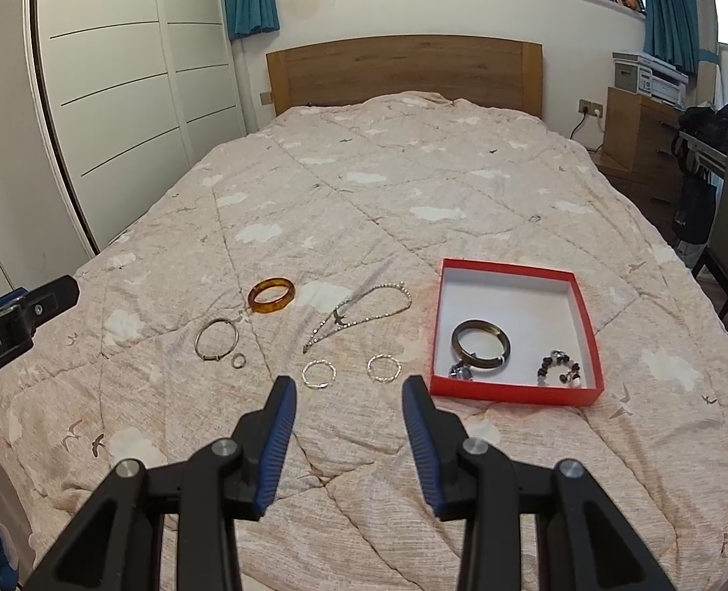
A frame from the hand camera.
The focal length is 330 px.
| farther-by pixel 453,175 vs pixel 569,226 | 0.25m |
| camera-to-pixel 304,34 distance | 1.50m |
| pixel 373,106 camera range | 1.37m |
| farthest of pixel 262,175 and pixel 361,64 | pixel 361,64 |
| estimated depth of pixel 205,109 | 1.49m |
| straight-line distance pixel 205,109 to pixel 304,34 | 0.74m |
